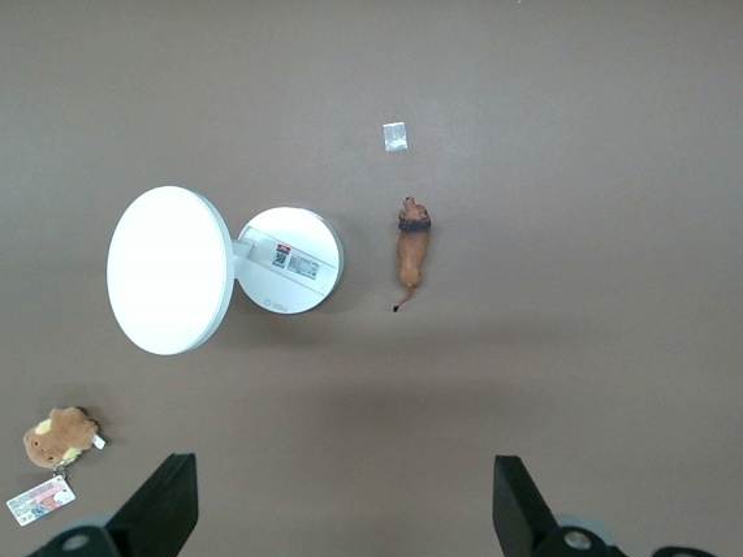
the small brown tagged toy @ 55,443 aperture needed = 55 mm
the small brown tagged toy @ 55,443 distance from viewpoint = 592 mm
